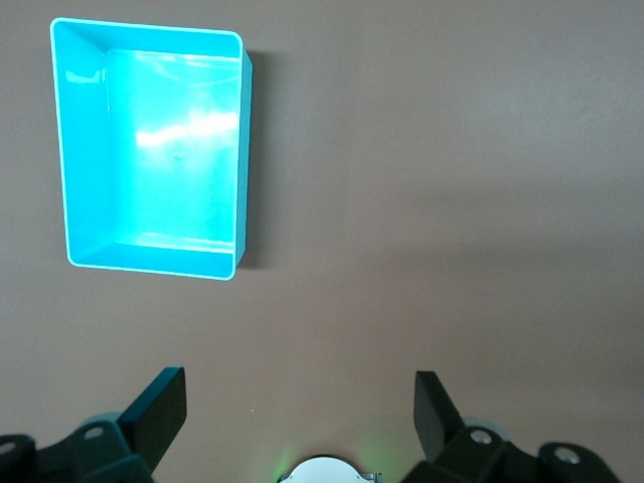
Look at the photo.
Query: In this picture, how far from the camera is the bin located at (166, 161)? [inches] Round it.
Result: 24 inches
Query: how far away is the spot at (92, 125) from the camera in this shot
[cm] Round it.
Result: 57 centimeters
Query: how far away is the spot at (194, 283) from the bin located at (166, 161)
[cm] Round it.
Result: 20 centimeters
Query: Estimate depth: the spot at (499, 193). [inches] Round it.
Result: 24 inches
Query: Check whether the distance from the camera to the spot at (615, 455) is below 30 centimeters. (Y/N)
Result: N
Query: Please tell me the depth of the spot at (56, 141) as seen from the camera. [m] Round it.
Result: 0.61 meters
